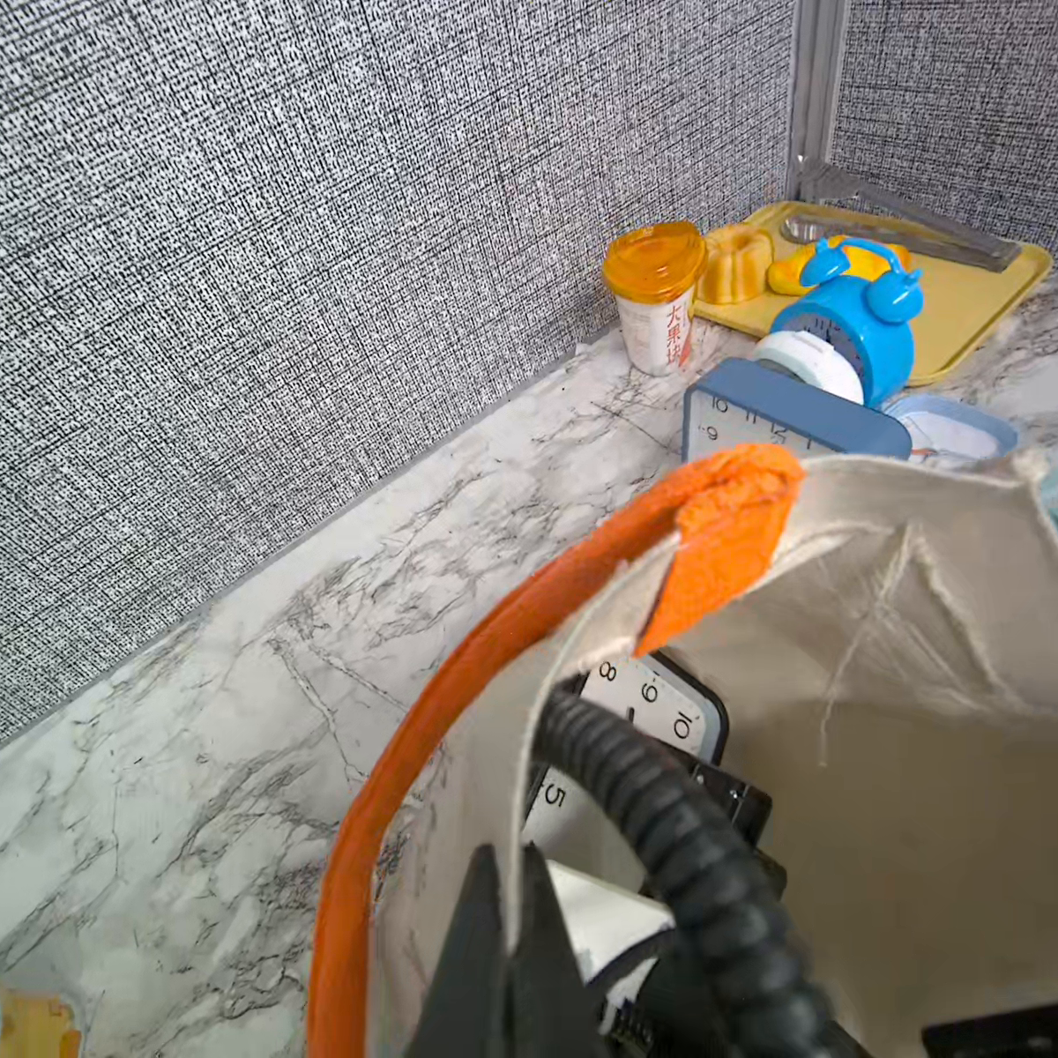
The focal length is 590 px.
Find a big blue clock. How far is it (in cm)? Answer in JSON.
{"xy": [861, 314], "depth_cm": 43.8}
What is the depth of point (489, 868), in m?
0.09
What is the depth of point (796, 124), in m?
0.74
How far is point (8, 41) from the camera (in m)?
0.35
